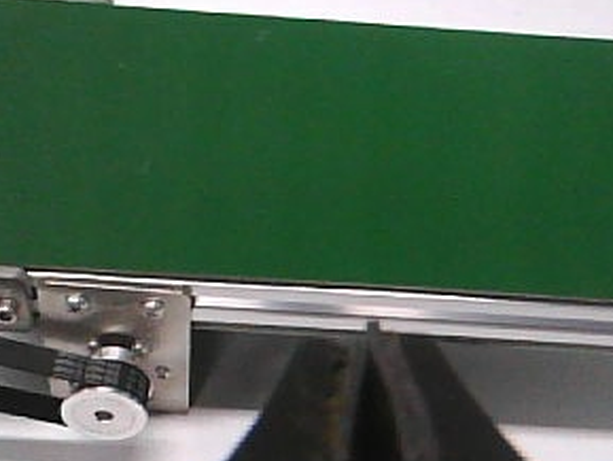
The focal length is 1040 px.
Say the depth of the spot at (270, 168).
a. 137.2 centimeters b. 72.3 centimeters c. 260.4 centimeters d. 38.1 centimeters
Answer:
d.
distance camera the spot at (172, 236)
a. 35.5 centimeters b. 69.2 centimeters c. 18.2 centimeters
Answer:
a.
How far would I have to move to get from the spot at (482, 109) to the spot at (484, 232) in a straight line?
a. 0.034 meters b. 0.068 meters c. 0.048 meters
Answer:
b.
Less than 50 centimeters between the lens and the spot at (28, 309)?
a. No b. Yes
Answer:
b.
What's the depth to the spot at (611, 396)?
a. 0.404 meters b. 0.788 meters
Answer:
a.
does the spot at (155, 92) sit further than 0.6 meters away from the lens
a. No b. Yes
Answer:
a.
